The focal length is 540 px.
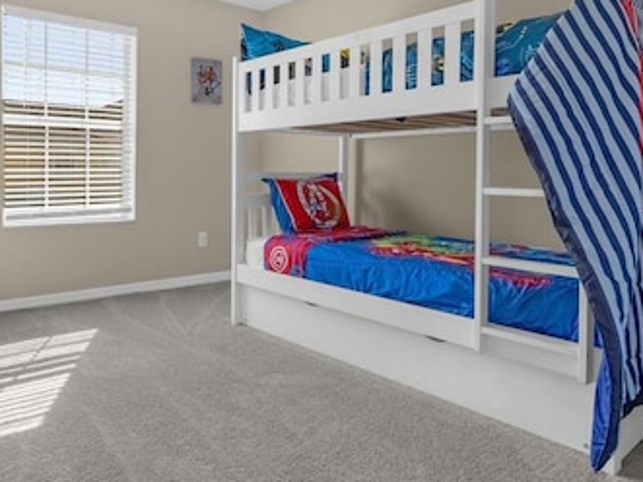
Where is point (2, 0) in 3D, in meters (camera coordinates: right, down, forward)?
(-2.09, -1.57, 3.12)

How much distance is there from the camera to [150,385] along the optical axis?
95.3 inches

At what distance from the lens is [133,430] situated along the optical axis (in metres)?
2.02

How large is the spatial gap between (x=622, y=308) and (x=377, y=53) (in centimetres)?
142

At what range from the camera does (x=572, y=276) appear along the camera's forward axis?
208 cm

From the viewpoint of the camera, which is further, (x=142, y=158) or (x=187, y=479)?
(x=142, y=158)

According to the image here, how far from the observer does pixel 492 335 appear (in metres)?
2.27

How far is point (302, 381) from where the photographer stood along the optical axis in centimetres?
259

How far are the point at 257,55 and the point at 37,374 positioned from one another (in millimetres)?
2126

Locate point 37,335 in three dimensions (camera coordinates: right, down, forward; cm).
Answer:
(-164, 55, 297)

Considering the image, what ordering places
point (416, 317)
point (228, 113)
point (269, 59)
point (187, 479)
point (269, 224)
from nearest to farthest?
point (187, 479) < point (416, 317) < point (269, 59) < point (269, 224) < point (228, 113)

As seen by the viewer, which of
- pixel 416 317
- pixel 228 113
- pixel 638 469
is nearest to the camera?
pixel 638 469

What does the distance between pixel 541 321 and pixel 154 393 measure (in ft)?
5.12

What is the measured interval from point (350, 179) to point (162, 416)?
245 centimetres

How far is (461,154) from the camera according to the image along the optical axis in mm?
3606

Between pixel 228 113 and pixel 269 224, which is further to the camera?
pixel 228 113

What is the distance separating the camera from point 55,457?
5.87 ft

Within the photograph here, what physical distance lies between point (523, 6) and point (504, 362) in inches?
81.9

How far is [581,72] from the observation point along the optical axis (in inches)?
69.8

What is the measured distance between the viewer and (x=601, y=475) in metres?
2.02

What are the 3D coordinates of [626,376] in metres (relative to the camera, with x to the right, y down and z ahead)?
(0.87, 0.38, 1.84)

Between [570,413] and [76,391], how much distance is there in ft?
6.30
